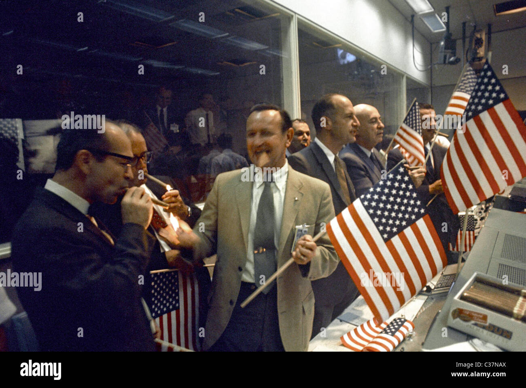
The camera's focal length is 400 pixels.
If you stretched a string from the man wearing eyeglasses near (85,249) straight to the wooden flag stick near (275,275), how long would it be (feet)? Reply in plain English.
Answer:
approx 2.2 ft
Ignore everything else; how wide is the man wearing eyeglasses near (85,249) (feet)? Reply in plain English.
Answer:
1.3 ft or so.
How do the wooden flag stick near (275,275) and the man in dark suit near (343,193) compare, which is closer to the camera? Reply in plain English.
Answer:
The wooden flag stick is nearer.
